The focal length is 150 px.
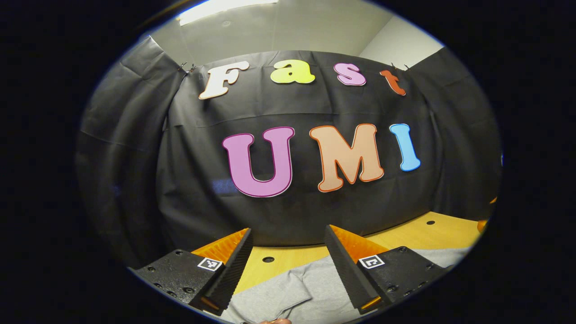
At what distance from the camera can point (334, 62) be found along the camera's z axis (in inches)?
26.98

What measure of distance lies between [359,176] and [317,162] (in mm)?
213

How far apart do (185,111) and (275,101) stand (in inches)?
19.97

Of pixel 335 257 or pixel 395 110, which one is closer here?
pixel 335 257

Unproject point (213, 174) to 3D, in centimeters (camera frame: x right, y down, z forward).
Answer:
(-34.1, 5.5, 60.4)

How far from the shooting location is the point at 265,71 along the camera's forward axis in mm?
665

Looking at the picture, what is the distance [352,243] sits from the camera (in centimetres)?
9.7

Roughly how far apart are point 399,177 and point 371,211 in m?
0.255

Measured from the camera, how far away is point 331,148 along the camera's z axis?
1.951 feet

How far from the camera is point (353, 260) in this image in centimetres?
7.1

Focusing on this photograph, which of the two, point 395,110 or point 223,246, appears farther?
point 395,110

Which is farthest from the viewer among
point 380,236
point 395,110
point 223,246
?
point 395,110

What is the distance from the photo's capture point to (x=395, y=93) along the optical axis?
0.640 meters

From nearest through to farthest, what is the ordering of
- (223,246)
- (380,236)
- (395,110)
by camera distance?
(223,246)
(380,236)
(395,110)

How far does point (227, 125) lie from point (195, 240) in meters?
0.679

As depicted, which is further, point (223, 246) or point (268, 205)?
point (268, 205)

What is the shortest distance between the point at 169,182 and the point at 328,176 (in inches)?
30.09

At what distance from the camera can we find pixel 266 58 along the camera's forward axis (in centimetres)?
68.8

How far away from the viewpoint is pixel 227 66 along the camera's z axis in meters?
0.670

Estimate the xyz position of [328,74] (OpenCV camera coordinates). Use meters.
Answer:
(0.239, -0.590, 0.662)

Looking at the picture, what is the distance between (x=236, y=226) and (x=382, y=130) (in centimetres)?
92.3

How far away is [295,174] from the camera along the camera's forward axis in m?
0.590

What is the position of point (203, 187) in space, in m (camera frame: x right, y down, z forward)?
(-0.402, 0.125, 0.598)
